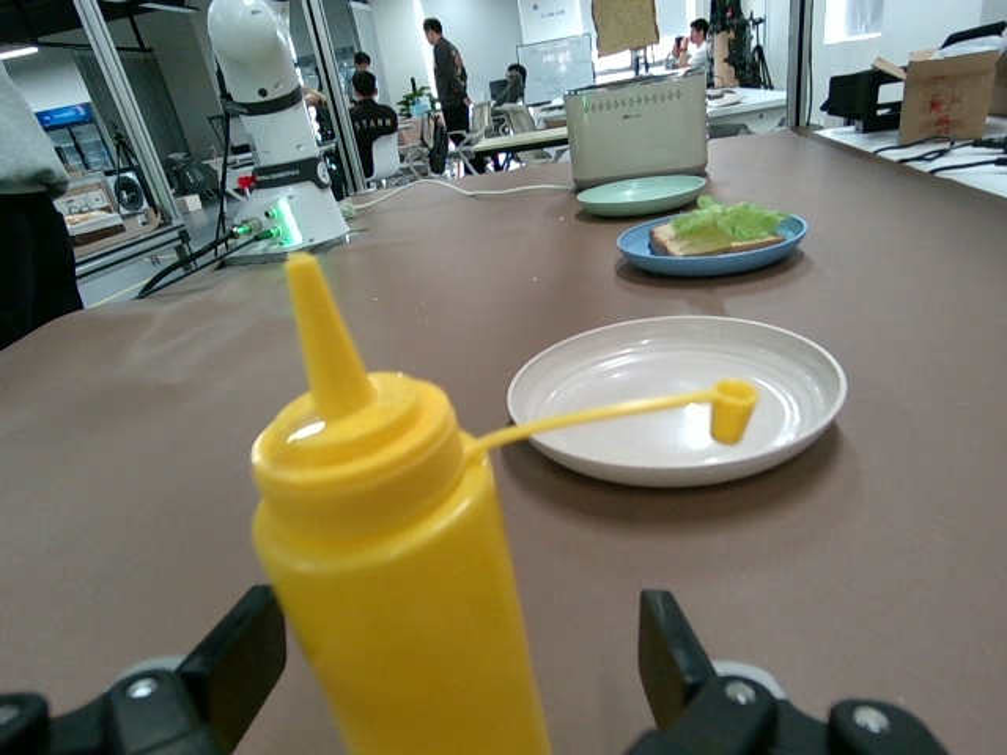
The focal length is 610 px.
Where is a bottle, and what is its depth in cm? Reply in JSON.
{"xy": [379, 522], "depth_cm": 10.1}
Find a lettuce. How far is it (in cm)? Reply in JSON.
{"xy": [746, 220], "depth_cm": 63.6}
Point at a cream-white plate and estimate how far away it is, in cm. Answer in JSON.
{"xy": [663, 354], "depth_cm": 44.3}
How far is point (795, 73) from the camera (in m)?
1.404
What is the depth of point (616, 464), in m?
0.300
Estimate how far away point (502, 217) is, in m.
1.045
